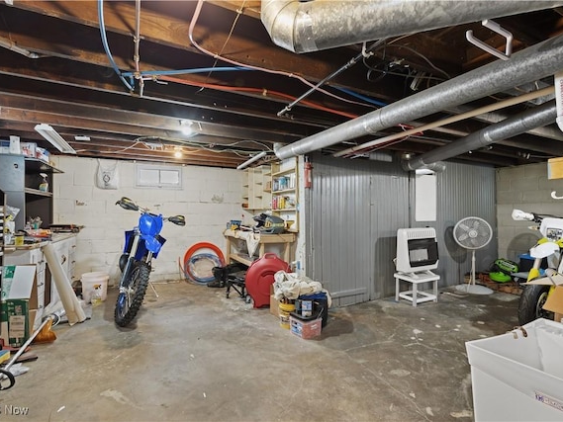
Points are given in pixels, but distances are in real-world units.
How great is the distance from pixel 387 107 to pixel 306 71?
702 mm

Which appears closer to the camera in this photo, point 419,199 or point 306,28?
point 306,28

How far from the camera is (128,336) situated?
2.93 m

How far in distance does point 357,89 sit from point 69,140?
3739 millimetres

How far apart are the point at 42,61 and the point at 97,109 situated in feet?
2.20

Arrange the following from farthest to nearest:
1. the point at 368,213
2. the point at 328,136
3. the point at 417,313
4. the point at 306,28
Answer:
1. the point at 368,213
2. the point at 417,313
3. the point at 328,136
4. the point at 306,28

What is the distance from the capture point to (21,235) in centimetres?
293

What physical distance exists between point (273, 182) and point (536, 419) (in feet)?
13.4

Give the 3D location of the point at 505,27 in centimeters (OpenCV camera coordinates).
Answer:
(114, -94, 148)

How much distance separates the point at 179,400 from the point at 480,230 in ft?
14.5

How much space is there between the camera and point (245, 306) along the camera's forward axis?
3.83m

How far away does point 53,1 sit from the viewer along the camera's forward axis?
52.2 inches

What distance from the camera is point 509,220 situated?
204 inches

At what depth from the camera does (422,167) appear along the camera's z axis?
13.6ft

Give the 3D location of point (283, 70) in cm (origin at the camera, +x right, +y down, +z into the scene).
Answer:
(1, -86, 182)

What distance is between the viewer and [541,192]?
477 cm

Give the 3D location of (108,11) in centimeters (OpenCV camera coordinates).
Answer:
(-83, -96, 145)

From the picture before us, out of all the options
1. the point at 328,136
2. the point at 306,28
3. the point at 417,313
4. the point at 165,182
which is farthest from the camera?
the point at 165,182

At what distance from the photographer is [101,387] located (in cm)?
208

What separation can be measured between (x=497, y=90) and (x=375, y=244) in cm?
287

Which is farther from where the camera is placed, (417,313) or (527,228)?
(527,228)

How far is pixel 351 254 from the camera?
160 inches

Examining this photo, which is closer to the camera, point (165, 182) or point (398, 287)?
point (398, 287)
